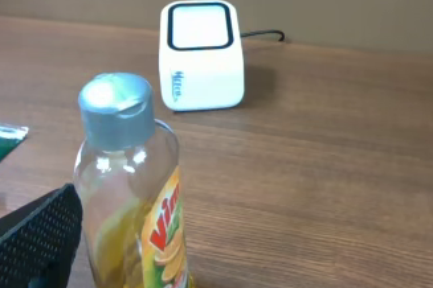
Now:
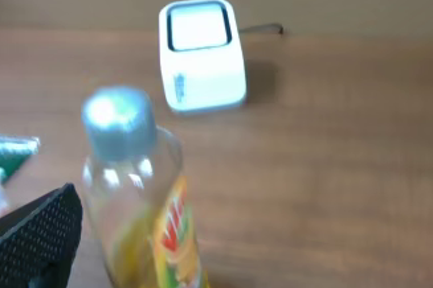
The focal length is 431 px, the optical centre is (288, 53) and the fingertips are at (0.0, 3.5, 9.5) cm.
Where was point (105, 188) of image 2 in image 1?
[95, 177]
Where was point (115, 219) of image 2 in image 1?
[104, 211]
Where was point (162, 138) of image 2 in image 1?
[160, 130]
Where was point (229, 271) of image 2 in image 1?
[216, 275]
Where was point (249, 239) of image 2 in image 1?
[239, 243]
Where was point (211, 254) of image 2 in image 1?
[198, 256]
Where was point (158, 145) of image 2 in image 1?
[155, 137]
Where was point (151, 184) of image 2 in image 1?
[144, 177]
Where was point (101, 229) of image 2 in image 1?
[87, 220]
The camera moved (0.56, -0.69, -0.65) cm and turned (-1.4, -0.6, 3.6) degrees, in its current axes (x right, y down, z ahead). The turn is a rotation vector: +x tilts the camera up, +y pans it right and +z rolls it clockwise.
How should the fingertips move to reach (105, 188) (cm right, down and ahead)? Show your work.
In image 1: (95, 177)
Lens distortion: small
Without the rotation = (95, 177) rotated by (1.4, 0.6, -3.6) degrees = (109, 177)
Parallax in y = 177 - 188 = -11 px
Pixels from centre = 177 - 53 = 124 px
Depth = (focal length × move down - pixels from centre × move ahead) / parallax = (431 × (-0.69) - 124 × (-0.65)) / (-11) = (-297.39 - (-80.6)) / (-11) = -216.79 / (-11) = 19.7 cm
Right of the camera = (x - centre x) × depth / focal length = (105 - 288) × 19.7 / 431 = -8.4 cm
Down from the camera = (y - centre y) × depth / focal length = (188 - 53) × 19.7 / 431 = 6.2 cm
From the fingertips = (right, down, depth) - fingertips = (-8.4, 6.2, 19.7) - (0.0, 3.5, 9.5) = (-8.4, 2.7, 10.2) cm
Between the fingers? no
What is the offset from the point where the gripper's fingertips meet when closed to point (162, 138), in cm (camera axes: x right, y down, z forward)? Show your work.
In image 1: (160, 130)
Lens distortion: small
Without the rotation = (160, 130) rotated by (1.4, 0.6, -3.6) degrees = (170, 127)
Parallax in y = 127 - 138 = -11 px
Pixels from centre = 127 - 53 = 74 px
Depth = (focal length × move down - pixels from centre × move ahead) / parallax = (431 × (-0.69) - 74 × (-0.65)) / (-11) = (-297.39 - (-48.1)) / (-11) = -249.29 / (-11) = 22.7 cm
Right of the camera = (x - centre x) × depth / focal length = (162 - 288) × 22.7 / 431 = -6.6 cm
Down from the camera = (y - centre y) × depth / focal length = (138 - 53) × 22.7 / 431 = 4.5 cm
From the fingertips = (right, down, depth) - fingertips = (-6.6, 4.5, 22.7) - (0.0, 3.5, 9.5) = (-6.6, 1.0, 13.2) cm
Between the fingers? no
